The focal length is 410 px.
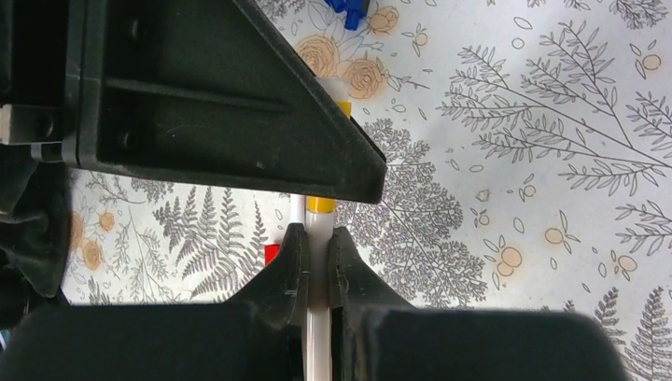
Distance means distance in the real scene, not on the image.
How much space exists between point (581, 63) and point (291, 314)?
8.50 inches

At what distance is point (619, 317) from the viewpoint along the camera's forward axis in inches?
8.00

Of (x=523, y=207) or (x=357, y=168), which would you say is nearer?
(x=357, y=168)

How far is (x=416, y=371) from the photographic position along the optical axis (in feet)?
0.103

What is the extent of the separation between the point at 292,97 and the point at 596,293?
0.189 meters

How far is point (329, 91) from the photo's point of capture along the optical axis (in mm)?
122

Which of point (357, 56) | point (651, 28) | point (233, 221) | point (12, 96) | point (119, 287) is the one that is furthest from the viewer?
point (119, 287)

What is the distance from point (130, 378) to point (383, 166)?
0.098 meters

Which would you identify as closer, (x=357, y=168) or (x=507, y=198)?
(x=357, y=168)

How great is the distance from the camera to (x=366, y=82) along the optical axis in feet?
0.866

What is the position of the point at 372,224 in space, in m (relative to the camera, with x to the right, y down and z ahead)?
(0.023, 0.022, 0.260)

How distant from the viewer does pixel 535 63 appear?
22.2 cm

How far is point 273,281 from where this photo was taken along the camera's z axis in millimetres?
91

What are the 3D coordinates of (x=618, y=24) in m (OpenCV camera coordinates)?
(0.143, -0.084, 0.206)

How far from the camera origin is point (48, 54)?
99 mm

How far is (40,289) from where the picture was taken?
0.388 m

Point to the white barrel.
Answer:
(318, 355)

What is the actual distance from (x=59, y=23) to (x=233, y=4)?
0.147ft
